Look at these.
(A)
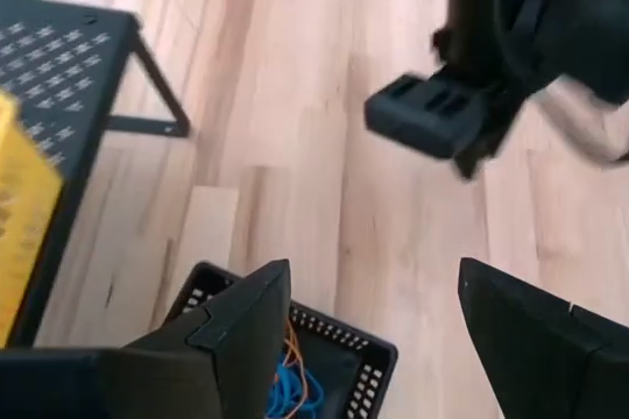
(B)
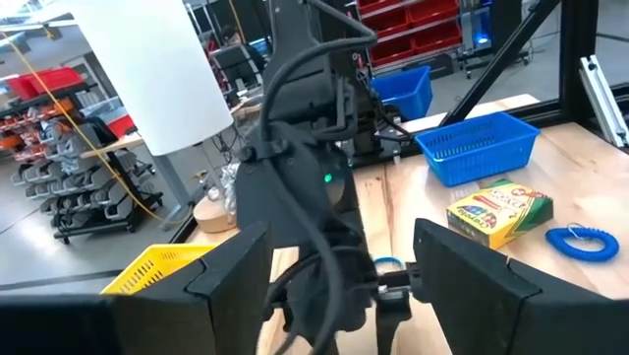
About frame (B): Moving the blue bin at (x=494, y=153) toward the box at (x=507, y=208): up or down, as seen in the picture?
Down

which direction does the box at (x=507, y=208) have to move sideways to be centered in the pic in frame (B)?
Left

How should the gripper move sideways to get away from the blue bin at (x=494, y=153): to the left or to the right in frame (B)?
Left

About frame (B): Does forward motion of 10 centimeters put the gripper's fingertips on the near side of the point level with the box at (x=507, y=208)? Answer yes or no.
Yes

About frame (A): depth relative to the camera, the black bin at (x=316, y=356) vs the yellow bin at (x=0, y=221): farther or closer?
Farther

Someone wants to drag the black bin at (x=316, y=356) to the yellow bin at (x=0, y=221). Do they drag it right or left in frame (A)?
Left

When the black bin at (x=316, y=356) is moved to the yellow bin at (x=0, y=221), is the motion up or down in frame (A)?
Up

